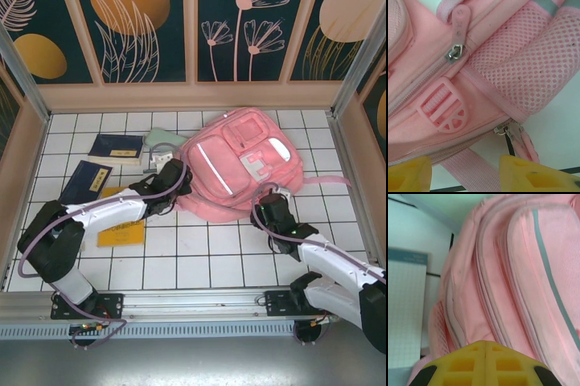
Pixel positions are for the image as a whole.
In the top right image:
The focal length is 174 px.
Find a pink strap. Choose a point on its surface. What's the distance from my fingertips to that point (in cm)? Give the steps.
Where the fingertips would meet: pixel (465, 164), depth ≈ 9.3 cm
Pink strap: pixel (473, 173), depth ≈ 14.3 cm
Ahead = object depth − fingertip depth = 14.3 − 9.3 = 5.0 cm
Right of the fingertips ≈ 0.8 cm
Down from the fingertips ≈ 2.6 cm
Distance = √(ahead² + right² + down²) = √(5.0² + 0.8² + 2.6²) = 5.7 cm
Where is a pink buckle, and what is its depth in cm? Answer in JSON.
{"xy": [444, 105], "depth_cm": 12.6}
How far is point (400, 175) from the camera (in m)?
0.070
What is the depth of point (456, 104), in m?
0.125
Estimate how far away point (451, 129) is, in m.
0.125
